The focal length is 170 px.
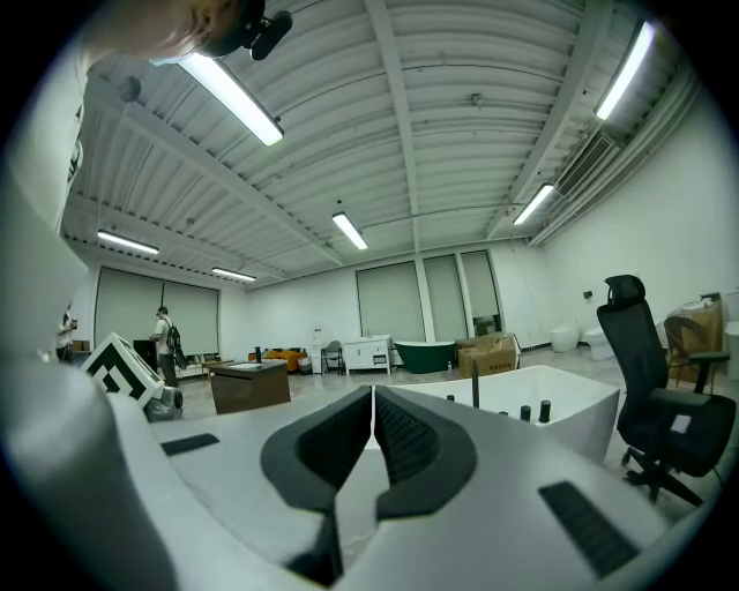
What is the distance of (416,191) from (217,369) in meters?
3.250

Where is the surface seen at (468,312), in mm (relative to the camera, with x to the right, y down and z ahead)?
(2289, 346, 3817)

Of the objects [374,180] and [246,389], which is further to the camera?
[374,180]

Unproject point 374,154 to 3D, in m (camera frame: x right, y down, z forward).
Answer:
(0.037, -1.688, 1.708)

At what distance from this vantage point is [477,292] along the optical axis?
3.924 metres

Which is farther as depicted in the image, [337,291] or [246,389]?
[337,291]

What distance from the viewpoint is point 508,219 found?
307.9 centimetres

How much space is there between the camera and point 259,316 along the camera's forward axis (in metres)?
5.039

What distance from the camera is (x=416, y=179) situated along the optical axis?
217.8 cm

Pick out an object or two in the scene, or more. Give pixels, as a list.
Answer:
- person (169, 336)
- tub (565, 421)

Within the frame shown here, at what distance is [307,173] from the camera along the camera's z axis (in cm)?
184.7

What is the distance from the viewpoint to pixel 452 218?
10.538 feet

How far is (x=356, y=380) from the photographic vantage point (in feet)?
11.119

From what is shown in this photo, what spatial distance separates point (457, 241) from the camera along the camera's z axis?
3898 mm

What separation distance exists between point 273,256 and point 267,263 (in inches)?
18.39

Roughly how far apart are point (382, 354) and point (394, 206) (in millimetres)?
2956

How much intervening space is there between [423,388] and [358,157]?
2.485 metres

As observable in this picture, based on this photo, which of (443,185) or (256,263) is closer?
(443,185)
